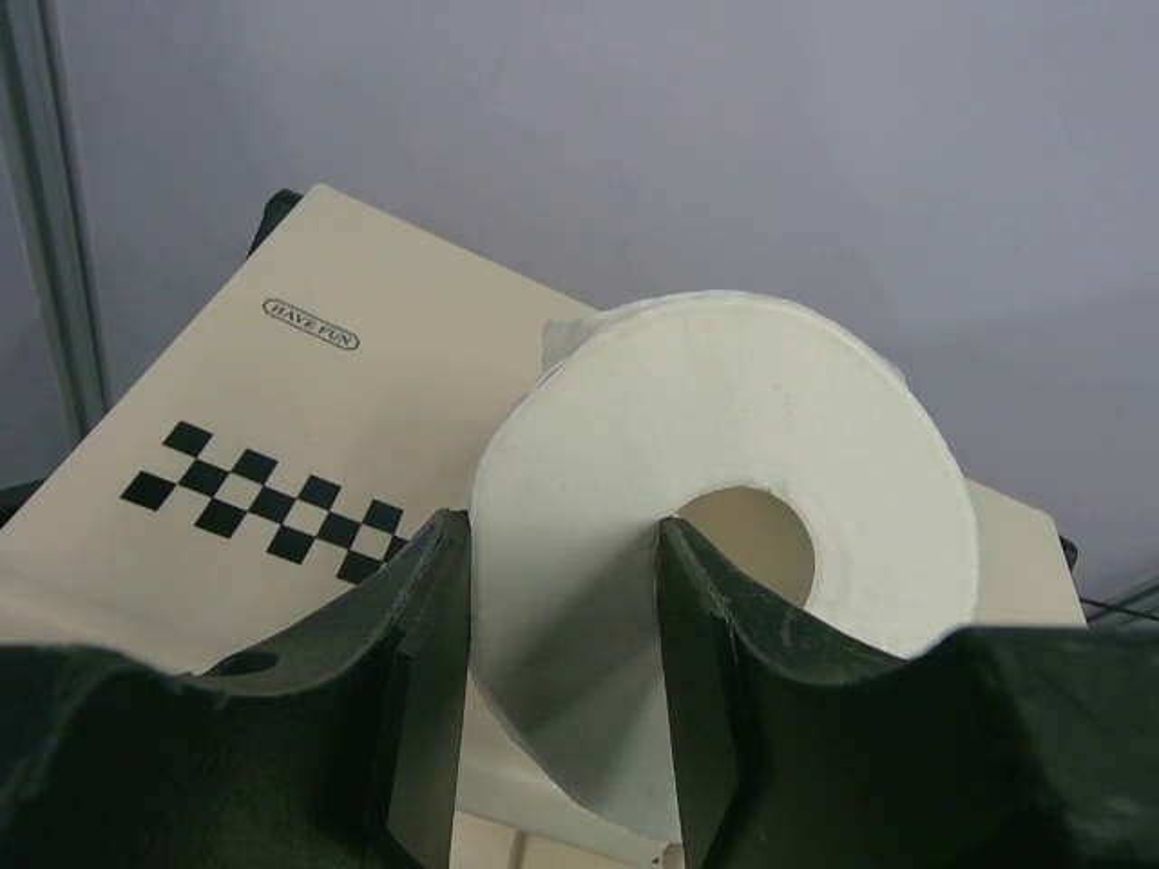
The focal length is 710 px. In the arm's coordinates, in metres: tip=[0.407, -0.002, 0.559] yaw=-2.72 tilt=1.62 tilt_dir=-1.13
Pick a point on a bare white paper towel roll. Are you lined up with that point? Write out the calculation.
Bare white paper towel roll: pixel (598, 435)
Going straight down, the gripper lands at: (565, 525)
Gap right in the image ≈ -0.002 m
Gap up in the image ≈ 0.006 m
Image right, in the arm's axes = (cos(yaw), sin(yaw)) = (cos(-2.72), sin(-2.72)) = (-0.912, -0.409)
Image up, in the arm's axes = (-sin(yaw), cos(yaw)) = (0.409, -0.912)
Move = gap right * image right + gap up * image up = -0.002 * (-0.912, -0.409) + 0.006 * (0.409, -0.912) = (0.004, -0.005) m
Goal = tip + move = (0.407, -0.002) + (0.004, -0.005) = (0.411, -0.007) m
Distance to move = sqrt(0.004^2 + (-0.005)^2) = 0.006 m
Lined up (within 0.02 m)? 0.006 < 0.02, so yes
